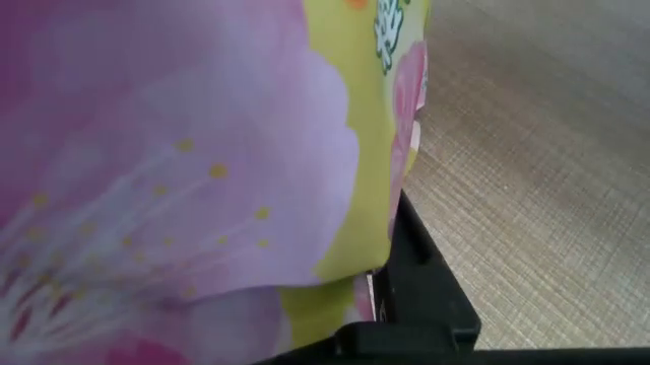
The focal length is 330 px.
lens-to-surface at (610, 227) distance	146 mm.
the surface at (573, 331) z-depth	128 mm.
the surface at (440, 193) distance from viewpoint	149 mm.
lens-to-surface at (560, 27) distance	200 mm.
